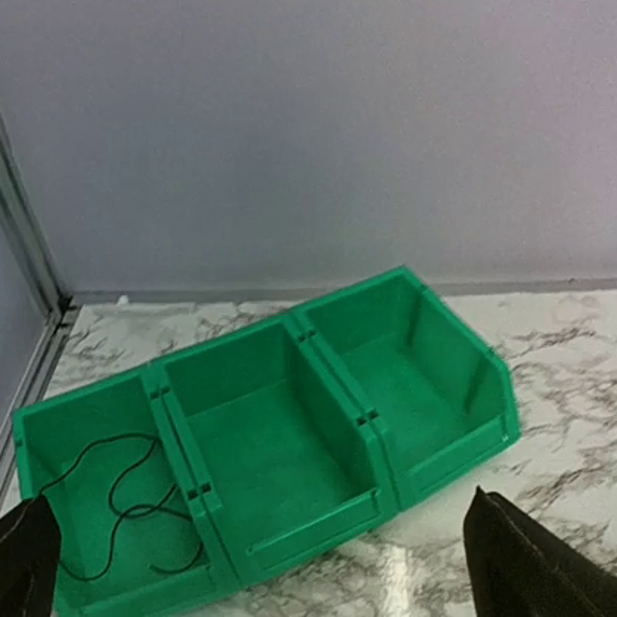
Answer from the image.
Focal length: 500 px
the green plastic three-compartment bin located at <315, 421> ahead of fingertips along the approach axis:
251mm
the green plastic three-compartment bin located at <315, 421> offset from gripper (L/R):
right: 46mm
